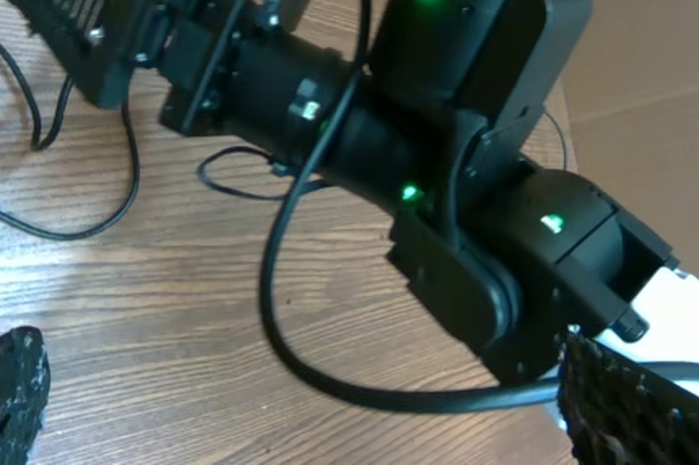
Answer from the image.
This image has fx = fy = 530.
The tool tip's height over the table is 314 millimetres.
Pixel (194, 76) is 204 millimetres above the table.
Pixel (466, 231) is 273 millimetres above the table.
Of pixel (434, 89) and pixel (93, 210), pixel (93, 210) is lower.
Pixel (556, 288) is 300 millimetres above the table.
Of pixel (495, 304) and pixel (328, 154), pixel (328, 154) is lower.
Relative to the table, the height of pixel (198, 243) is 0 millimetres.
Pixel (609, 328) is 311 millimetres above the table.
